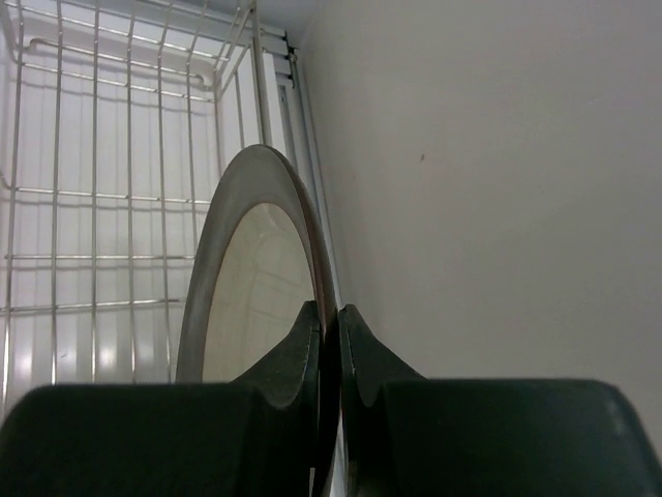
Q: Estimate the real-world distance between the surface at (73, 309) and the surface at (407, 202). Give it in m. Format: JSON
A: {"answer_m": 0.306}
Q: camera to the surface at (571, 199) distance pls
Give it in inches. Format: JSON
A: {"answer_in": 10.7}
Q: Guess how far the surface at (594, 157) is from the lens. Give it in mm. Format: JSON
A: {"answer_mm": 258}
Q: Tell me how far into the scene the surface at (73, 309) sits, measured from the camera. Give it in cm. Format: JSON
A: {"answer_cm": 32.1}
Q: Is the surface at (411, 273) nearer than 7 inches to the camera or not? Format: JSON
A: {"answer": false}
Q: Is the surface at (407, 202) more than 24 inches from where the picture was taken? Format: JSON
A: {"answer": false}
